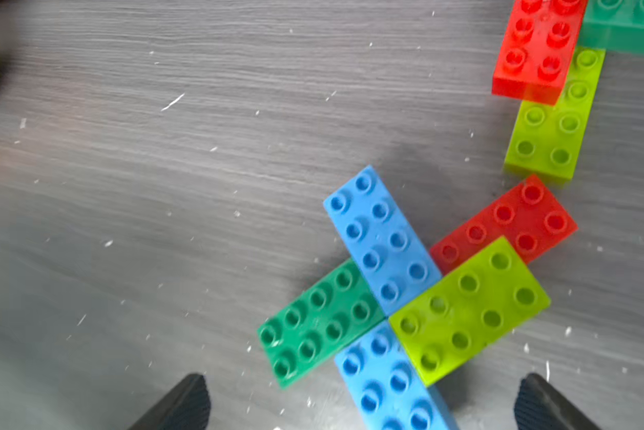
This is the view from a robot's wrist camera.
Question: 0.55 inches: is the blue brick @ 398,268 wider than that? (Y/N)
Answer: Y

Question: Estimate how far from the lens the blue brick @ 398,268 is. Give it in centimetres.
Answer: 16.4

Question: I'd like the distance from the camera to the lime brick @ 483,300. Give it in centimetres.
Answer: 15.0

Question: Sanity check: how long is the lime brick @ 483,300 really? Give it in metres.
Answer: 0.062

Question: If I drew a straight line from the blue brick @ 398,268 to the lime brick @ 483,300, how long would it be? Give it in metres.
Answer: 0.040

